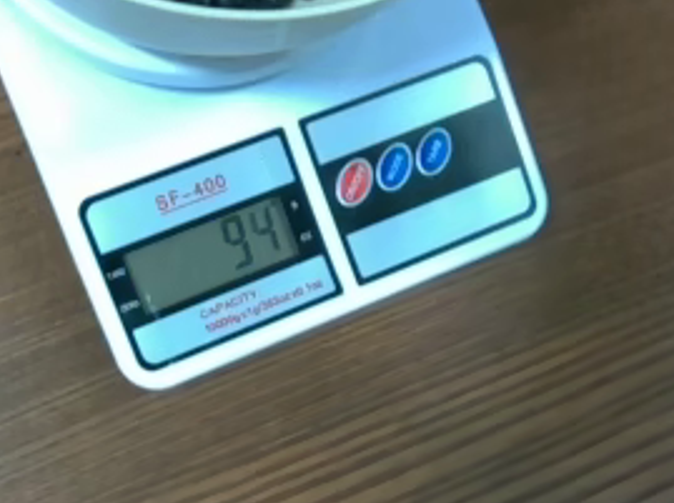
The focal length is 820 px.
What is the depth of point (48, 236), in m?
0.261
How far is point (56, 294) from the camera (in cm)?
26.0
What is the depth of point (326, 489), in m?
0.270
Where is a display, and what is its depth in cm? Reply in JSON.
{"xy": [236, 246], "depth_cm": 25.1}
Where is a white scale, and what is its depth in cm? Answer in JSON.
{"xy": [274, 198], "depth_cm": 25.3}
